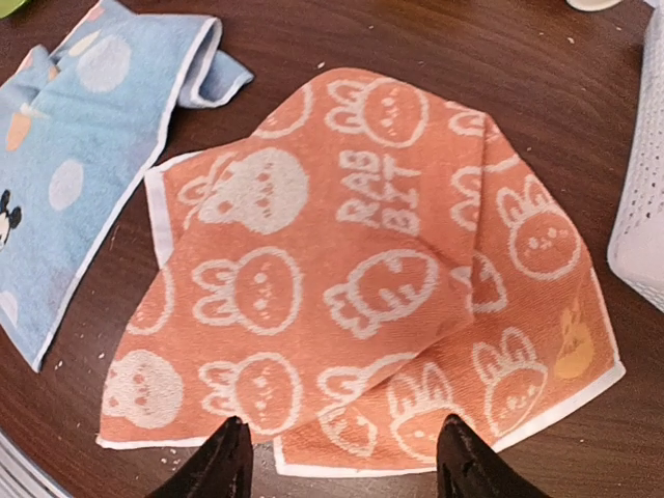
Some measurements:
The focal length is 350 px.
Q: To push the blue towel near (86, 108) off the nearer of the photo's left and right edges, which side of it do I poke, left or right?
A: right
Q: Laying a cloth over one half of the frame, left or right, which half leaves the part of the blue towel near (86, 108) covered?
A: left
